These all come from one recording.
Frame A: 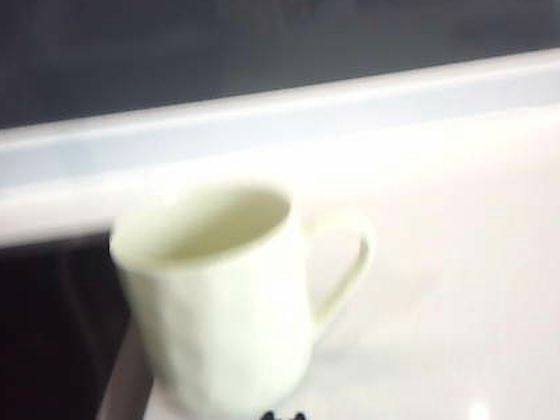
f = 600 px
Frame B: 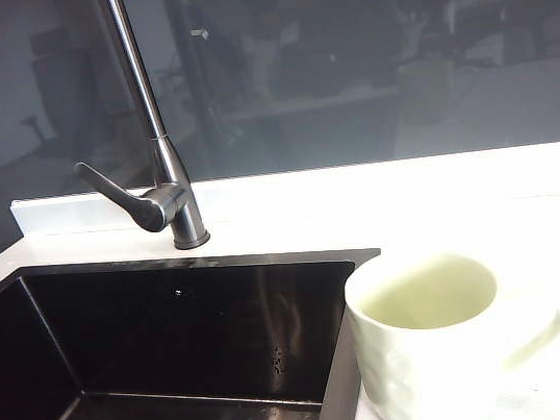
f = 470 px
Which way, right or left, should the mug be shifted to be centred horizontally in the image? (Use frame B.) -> left
